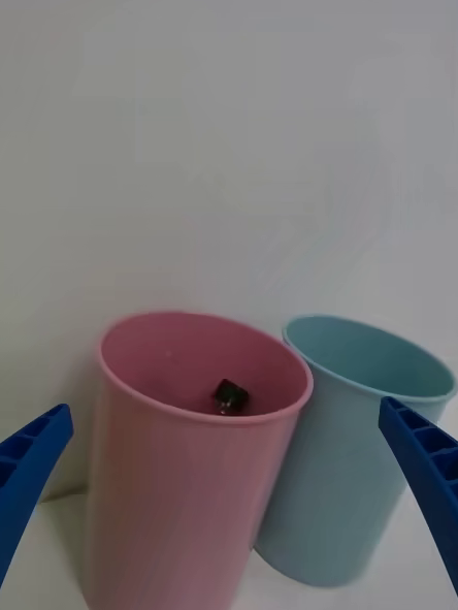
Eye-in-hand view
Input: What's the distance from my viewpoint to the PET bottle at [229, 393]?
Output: Approximately 39.1 cm.
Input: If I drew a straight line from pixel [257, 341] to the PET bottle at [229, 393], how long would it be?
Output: Approximately 6.0 cm.
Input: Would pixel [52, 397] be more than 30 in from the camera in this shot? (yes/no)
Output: No.
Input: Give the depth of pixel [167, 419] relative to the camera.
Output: Approximately 23.9 cm.
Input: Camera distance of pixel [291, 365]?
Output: Approximately 34.2 cm.
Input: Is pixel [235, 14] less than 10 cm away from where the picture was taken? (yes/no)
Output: No.
